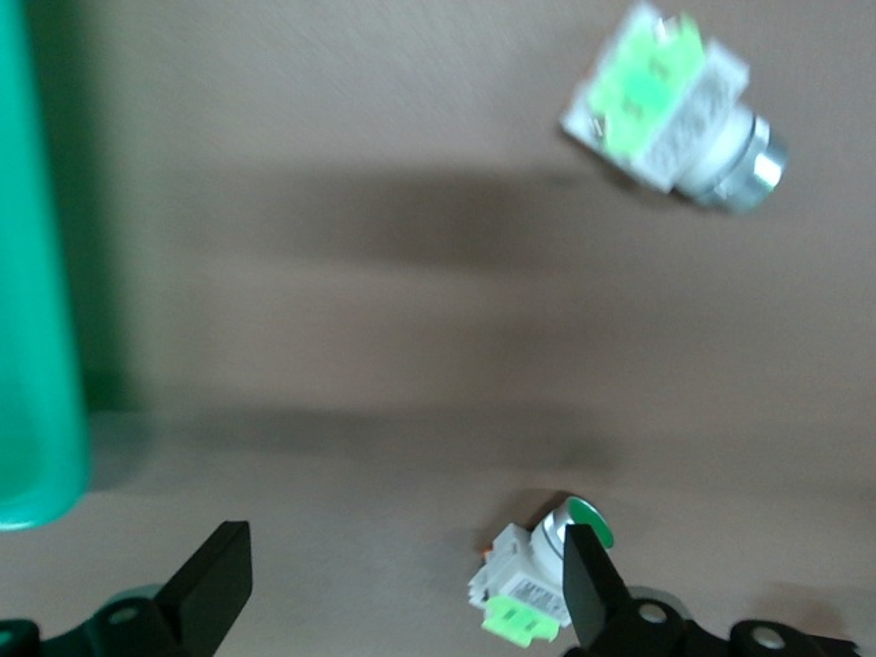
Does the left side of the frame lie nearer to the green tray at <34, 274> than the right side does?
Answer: yes
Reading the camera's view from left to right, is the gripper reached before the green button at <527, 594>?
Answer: yes
